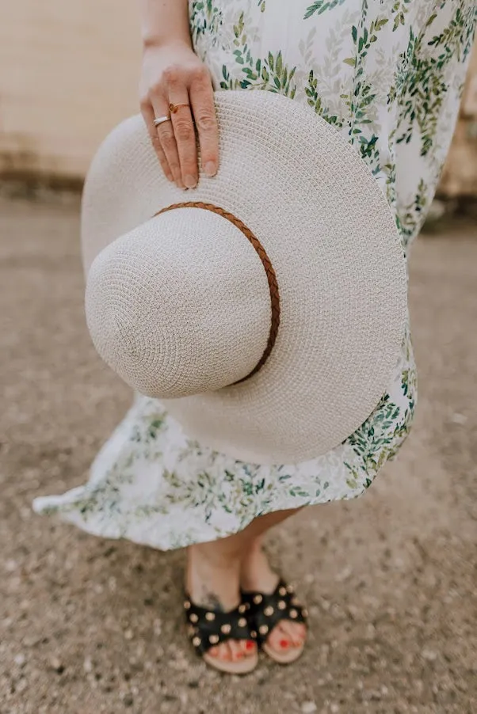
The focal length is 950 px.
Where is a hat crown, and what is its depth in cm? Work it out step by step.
Position in the image: (179, 305)
Edges: (147, 393), (212, 213)
Size in pixels = √((212 - 147)² + (393 - 213)²) = 191 px
True size ≈ 17.8 cm
Distance from the camera = focal length × true size / size in pixels = 950 × 17.8 / 191 = 88.5 cm
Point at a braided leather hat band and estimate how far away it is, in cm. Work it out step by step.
Position in the image: (264, 263)
Edges: (213, 204), (270, 353)
Size in pixels = √((270 - 213)² + (353 - 204)²) = 160 px
True size ≈ 15.2 cm
Distance from the camera = focal length × true size / size in pixels = 950 × 15.2 / 160 = 90.2 cm
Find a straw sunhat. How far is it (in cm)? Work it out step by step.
Position in the image: (246, 281)
Edges: (139, 116), (329, 449)
Size in pixels = √((329 - 139)² + (449 - 116)²) = 383 px
True size ≈ 36.1 cm
Distance from the camera = focal length × true size / size in pixels = 950 × 36.1 / 383 = 89.5 cm
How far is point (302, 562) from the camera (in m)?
1.289
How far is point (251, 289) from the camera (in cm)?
88.4
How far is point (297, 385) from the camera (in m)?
0.935
